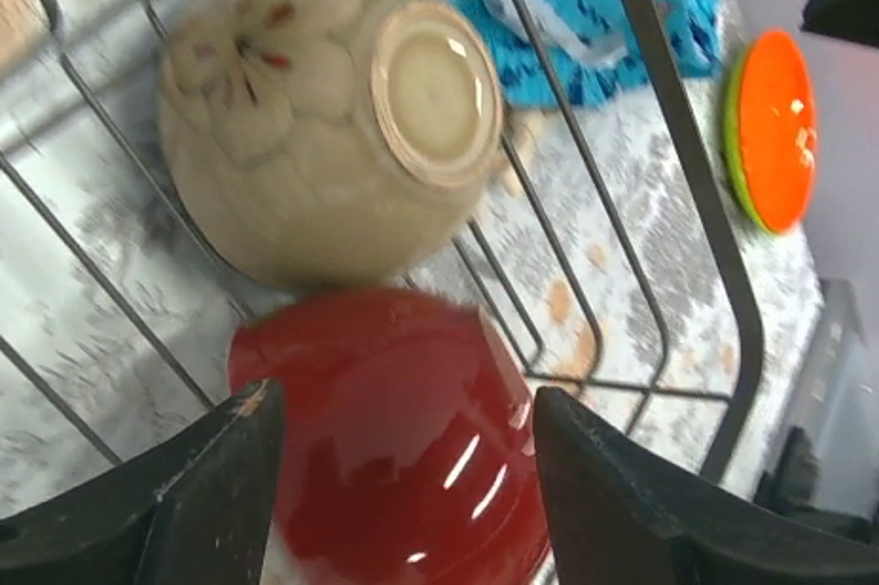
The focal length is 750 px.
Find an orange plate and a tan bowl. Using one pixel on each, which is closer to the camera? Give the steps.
Orange plate: at (775, 91), depth ≈ 56.2 cm
Tan bowl: at (334, 106), depth ≈ 18.6 cm
Compare the depths: 18.6 < 56.2
Closer: tan bowl
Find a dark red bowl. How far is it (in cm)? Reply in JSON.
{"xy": [410, 502], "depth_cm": 16.9}
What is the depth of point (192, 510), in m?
0.09
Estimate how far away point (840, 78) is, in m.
0.60
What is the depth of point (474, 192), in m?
0.22
